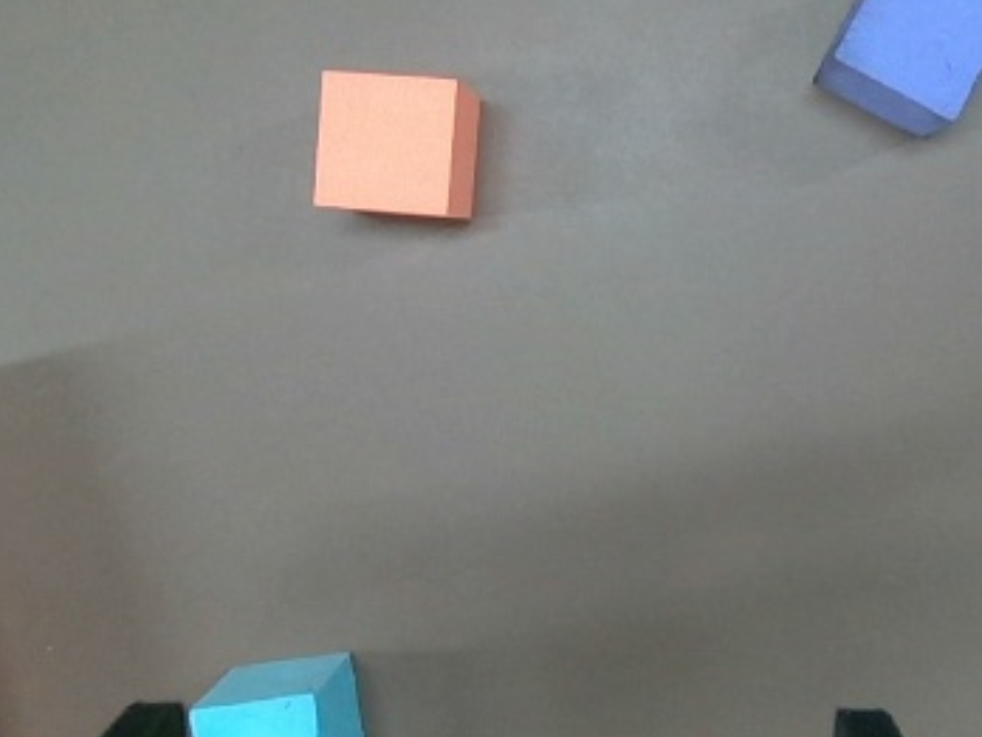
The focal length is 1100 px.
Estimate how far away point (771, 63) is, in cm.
52.7
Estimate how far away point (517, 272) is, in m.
0.54
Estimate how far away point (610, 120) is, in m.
0.53
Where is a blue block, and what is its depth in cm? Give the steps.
Location: (924, 26)
Edges: (855, 7), (977, 72)
Size in pixels = sqrt((977 - 855)^2 + (72 - 7)^2) = 138 px
True size: about 5.9 cm
Depth = focal length * true size / size in pixels = 1100 * 5.9 / 138 = 47.0 cm
